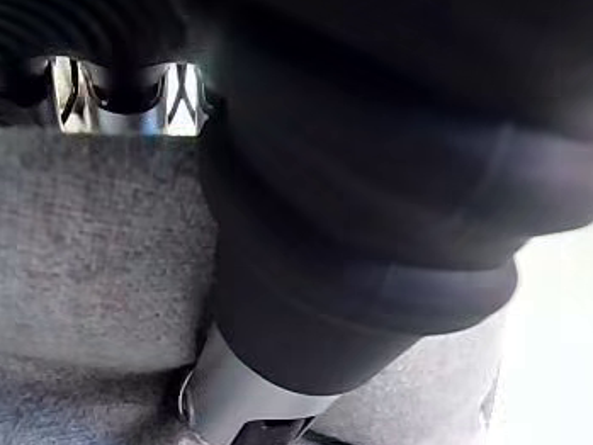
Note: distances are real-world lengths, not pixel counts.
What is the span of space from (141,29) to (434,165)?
2.09 inches

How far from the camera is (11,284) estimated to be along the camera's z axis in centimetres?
8.6

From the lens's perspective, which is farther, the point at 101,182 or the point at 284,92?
the point at 101,182

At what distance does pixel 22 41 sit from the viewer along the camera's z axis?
9.0 cm

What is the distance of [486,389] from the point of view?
4.83 inches

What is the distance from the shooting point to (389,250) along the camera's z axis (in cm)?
6.4

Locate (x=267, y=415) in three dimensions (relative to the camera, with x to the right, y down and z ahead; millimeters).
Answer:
(-5, 32, 81)

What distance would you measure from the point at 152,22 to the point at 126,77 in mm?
35

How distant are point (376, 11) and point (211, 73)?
0.024 m

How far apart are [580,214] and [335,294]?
31mm

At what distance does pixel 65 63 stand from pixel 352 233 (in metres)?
0.103

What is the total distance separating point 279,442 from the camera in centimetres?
8.7

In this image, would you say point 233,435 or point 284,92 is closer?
point 284,92

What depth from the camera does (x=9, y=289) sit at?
0.086 meters

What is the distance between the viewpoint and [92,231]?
0.287 feet

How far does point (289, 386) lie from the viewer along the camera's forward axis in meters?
0.080

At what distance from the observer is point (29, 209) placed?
0.280 feet

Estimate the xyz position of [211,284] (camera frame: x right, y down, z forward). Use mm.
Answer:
(-15, 11, 87)

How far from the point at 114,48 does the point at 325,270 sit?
5.5 cm

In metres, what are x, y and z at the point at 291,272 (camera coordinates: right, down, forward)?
(-0.001, 0.007, 0.066)
